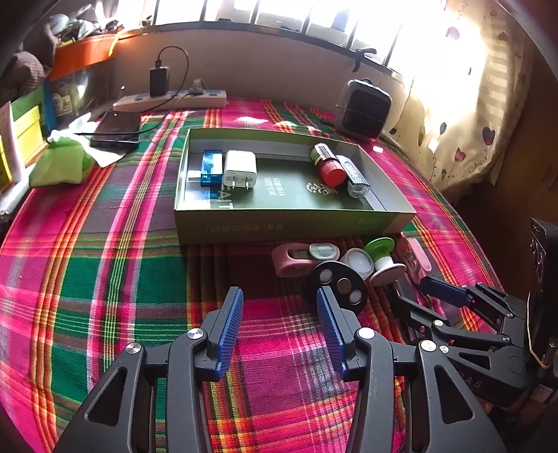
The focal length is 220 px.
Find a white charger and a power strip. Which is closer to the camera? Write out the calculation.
White charger: at (241, 173), depth ≈ 19.9 cm
Power strip: at (212, 98), depth ≈ 36.1 cm
Depths: 19.9 < 36.1
Answer: white charger
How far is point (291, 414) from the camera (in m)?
0.095
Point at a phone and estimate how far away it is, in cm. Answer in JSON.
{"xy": [115, 121], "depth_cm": 23.0}
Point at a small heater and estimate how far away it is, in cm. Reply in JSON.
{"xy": [363, 107], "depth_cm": 36.7}
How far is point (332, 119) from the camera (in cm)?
49.4
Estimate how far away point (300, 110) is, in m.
0.480
